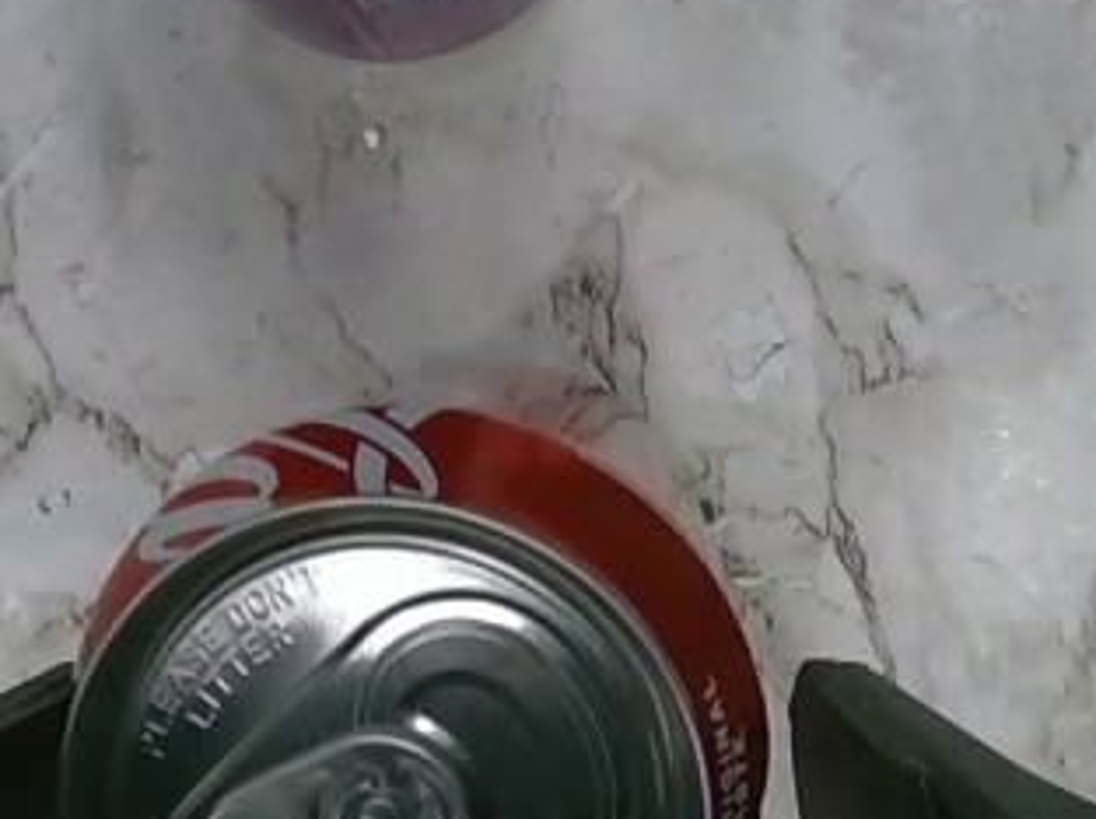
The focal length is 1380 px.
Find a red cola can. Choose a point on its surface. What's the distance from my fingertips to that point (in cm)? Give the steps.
Where the fingertips would meet: at (450, 697), depth: about 14.9 cm
Red cola can: at (414, 778), depth: about 10.9 cm
Forward = object depth - fingertip depth = 10.9 - 14.9 = -4.0 cm
Right of the fingertips: about -0.1 cm
Down from the fingertips: about 0.2 cm
Straight-line distance = sqrt(forward^2 + right^2 + down^2) = sqrt((-4.0)^2 + (-0.1)^2 + 0.2^2) = 4.0 cm
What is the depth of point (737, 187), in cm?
21.3
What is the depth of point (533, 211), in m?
0.216
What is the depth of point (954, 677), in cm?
22.1
